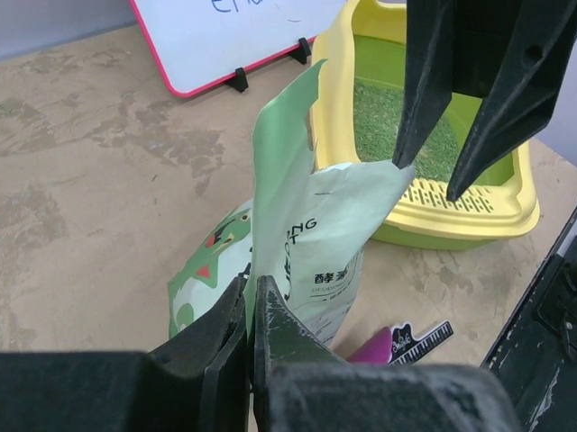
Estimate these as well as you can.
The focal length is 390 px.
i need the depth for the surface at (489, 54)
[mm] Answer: Close to 224 millimetres.
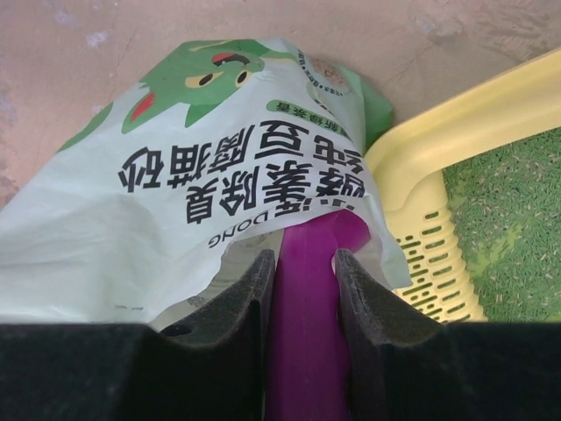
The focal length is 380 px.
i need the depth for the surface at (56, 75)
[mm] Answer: Close to 406 millimetres.
